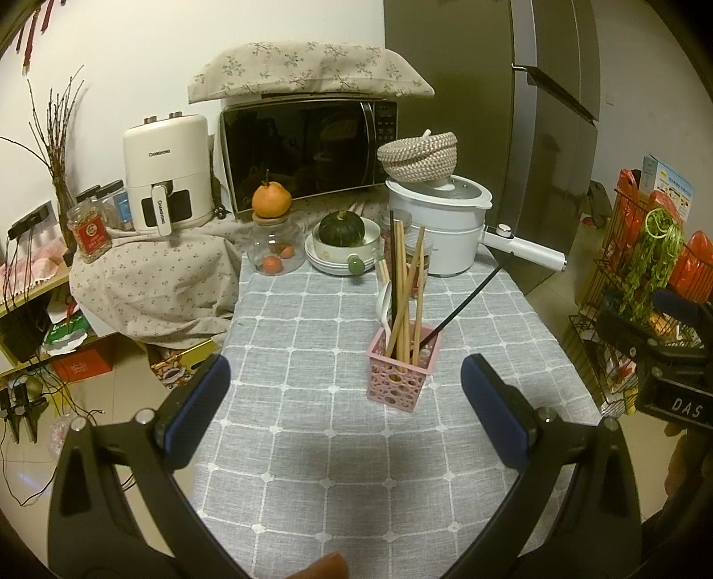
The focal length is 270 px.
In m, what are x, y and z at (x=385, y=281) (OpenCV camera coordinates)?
(0.049, 0.001, 0.330)

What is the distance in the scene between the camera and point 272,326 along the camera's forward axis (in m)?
0.456

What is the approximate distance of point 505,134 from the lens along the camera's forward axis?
532 millimetres

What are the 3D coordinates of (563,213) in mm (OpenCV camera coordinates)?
(843, -257, 780)

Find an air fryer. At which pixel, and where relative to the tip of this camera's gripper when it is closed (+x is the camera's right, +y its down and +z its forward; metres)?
[166, 171], offset (-0.401, -0.279, 0.358)

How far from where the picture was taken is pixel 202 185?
577mm

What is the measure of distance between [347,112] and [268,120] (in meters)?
0.191

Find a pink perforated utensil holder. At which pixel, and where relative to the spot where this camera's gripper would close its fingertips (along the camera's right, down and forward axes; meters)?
(402, 374), offset (0.064, 0.070, 0.157)

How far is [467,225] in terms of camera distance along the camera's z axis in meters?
0.484

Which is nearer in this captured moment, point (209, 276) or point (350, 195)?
point (209, 276)

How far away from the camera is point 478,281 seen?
546 millimetres

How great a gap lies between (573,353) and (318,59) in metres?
0.951

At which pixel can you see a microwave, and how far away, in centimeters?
[308, 151], 57.6 centimeters

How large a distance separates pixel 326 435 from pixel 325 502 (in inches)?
3.54

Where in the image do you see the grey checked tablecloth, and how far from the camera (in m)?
[311, 445], 0.289 m

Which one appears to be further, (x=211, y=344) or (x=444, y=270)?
(x=211, y=344)

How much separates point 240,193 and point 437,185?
423mm

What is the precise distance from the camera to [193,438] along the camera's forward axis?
70 millimetres

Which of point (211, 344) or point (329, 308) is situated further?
point (211, 344)

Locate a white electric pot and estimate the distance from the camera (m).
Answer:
(439,232), 0.492 m

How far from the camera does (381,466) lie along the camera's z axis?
0.866ft

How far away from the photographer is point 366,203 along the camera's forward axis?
76.7cm

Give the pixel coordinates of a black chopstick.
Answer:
[465,301]
